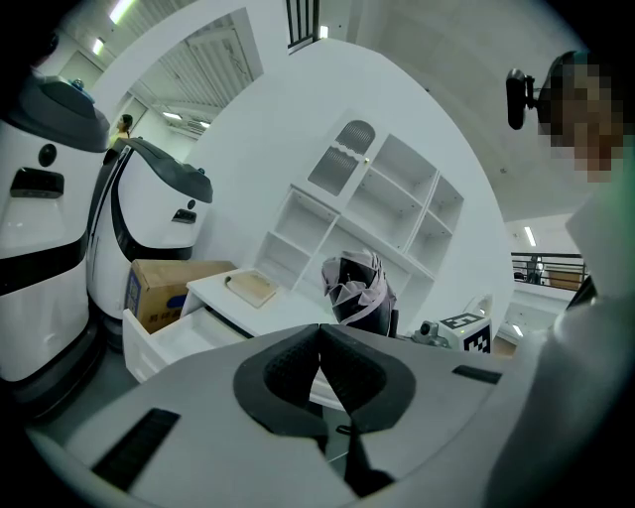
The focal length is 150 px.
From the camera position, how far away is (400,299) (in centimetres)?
101.7

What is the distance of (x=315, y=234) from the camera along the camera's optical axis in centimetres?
100.1

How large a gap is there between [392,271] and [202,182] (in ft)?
4.353

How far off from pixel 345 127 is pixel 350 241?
74.2cm

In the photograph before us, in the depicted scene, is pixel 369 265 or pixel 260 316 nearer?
pixel 369 265

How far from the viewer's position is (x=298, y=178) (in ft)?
2.430

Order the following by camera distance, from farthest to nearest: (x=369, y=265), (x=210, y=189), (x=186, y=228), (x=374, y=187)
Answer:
1. (x=374, y=187)
2. (x=210, y=189)
3. (x=186, y=228)
4. (x=369, y=265)

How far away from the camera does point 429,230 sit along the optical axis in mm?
947

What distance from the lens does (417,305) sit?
837mm

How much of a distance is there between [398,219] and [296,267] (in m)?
0.812

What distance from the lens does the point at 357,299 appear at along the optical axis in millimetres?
161

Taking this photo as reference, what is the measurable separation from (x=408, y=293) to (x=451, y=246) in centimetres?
44.0

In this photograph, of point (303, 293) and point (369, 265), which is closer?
point (369, 265)

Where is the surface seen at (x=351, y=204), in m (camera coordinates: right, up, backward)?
(0.233, 0.340, -1.009)

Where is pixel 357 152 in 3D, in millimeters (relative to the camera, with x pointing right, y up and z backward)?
(226, 584, -754)

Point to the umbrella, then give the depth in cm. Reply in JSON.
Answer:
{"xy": [359, 291], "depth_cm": 16.2}

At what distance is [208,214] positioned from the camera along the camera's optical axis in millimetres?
993

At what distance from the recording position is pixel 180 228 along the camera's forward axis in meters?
0.627
